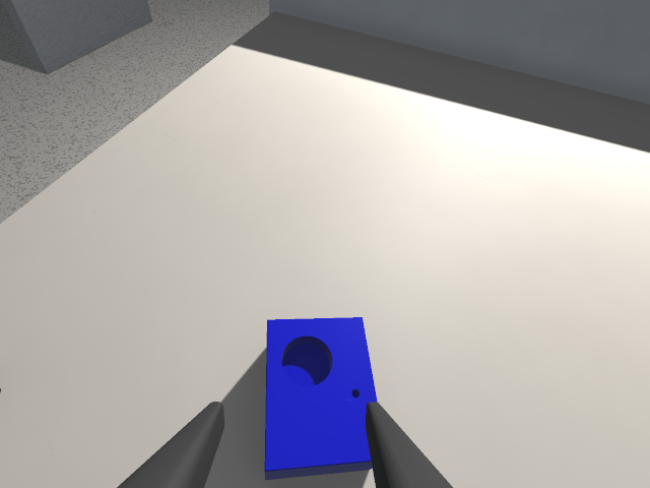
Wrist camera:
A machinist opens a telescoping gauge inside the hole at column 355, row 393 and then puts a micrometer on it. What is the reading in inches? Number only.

0.2

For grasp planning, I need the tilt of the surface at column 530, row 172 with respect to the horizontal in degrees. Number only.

0

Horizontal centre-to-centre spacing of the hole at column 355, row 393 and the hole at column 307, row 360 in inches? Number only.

1.4

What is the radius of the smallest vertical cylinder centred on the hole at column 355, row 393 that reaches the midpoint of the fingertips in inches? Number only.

1.6

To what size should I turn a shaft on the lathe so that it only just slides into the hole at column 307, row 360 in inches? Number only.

1.2

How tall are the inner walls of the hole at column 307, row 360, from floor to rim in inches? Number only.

0.5

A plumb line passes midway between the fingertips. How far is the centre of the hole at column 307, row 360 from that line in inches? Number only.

1.4

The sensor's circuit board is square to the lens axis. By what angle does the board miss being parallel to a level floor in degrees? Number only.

40

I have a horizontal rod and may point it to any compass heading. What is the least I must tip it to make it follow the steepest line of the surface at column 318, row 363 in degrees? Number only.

0

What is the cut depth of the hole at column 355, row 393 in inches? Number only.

0.2

